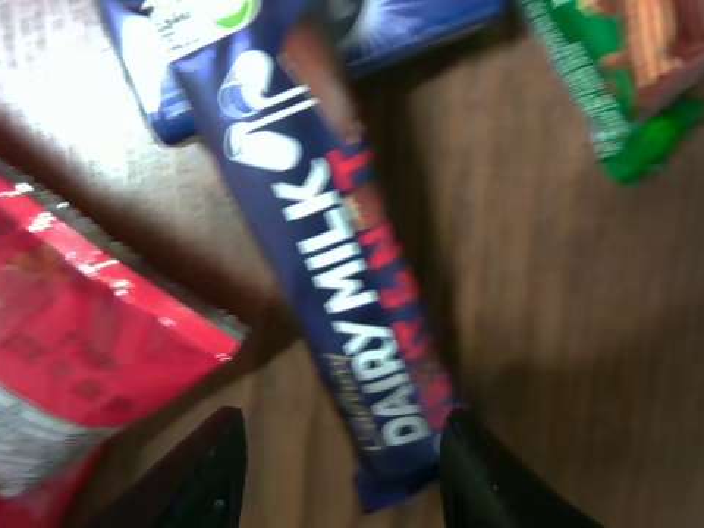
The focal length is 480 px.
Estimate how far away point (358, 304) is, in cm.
10.0
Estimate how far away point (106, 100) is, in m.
0.121
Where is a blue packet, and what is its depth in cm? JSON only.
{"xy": [257, 63], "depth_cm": 8.3}
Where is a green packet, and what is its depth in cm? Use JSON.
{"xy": [646, 56], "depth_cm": 9.5}
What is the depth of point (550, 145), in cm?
11.9
